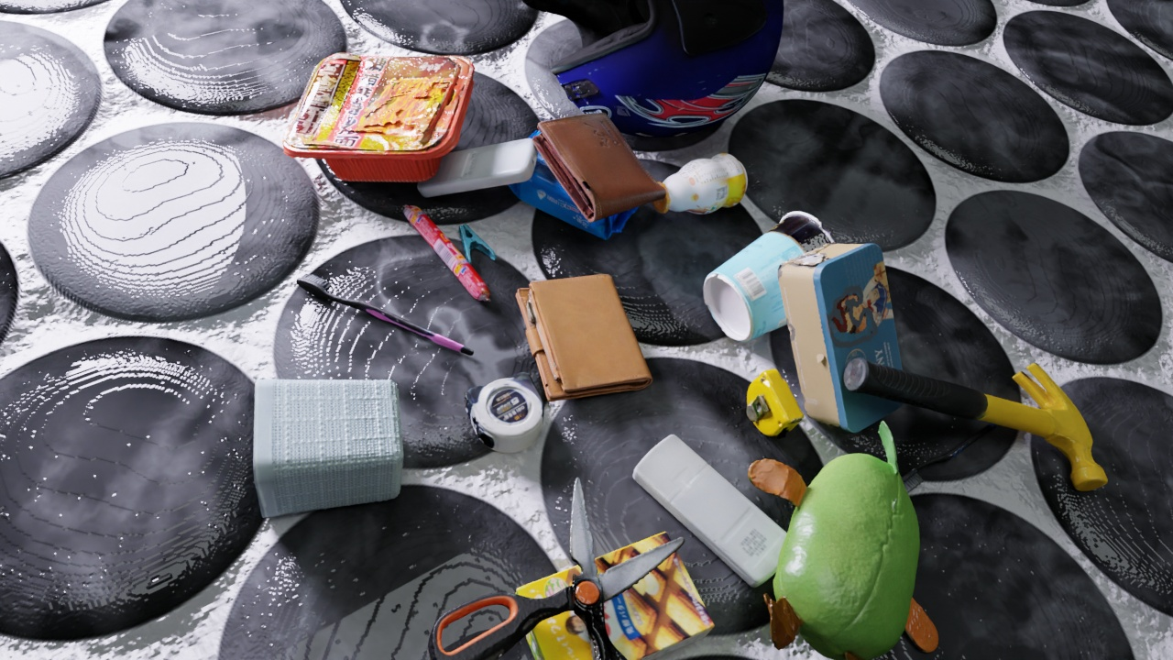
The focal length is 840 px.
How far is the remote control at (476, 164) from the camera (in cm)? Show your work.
Opposite edges: (417, 184), (536, 161)
Actual size across the line of sight ≈ 13.0 cm
Apparent size = √((536 − 417)² + (184 − 161)²) = 121 px
Depth = focal length × actual size / apparent size = 840 × 13.0 / 121 = 90.2 cm
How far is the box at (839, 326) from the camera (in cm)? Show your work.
Opposite edges: (824, 245), (859, 432)
Actual size across the line of sight ≈ 18.2 cm
Apparent size = √((859 − 824)² + (432 − 245)²) = 190 px
Depth = focal length × actual size / apparent size = 840 × 18.2 / 190 = 80.5 cm
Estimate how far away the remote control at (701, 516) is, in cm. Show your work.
Opposite edges: (648, 450), (776, 567)
Actual size across the line of sight ≈ 15.4 cm
Apparent size = √((776 − 648)² + (567 − 450)²) = 173 px
Depth = focal length × actual size / apparent size = 840 × 15.4 / 173 = 74.8 cm
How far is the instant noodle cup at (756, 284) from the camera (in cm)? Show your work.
Opposite edges: (716, 322), (830, 234)
Actual size across the line of sight ≈ 14.8 cm
Apparent size = √((830 − 716)² + (322 − 234)²) = 144 px
Depth = focal length × actual size / apparent size = 840 × 14.8 / 144 = 86.3 cm
